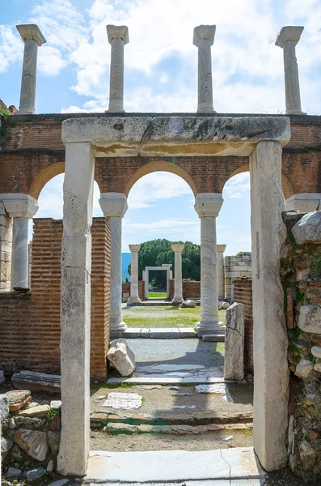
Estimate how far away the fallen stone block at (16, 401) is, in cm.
353.5
